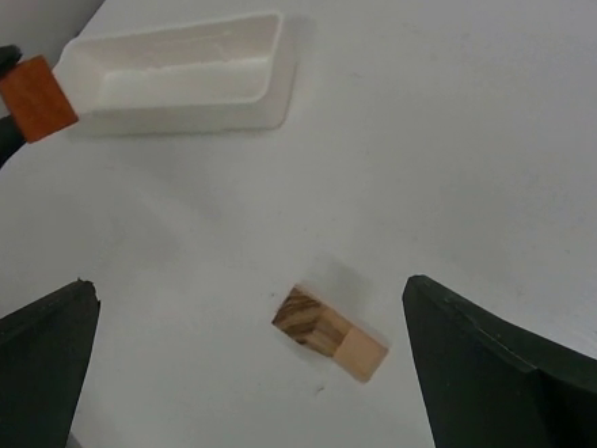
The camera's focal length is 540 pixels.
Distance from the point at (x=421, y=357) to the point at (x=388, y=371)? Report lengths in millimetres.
approx. 272 mm
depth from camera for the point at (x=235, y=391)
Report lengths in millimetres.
approx. 437 mm
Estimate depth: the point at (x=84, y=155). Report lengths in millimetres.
approx. 602 mm
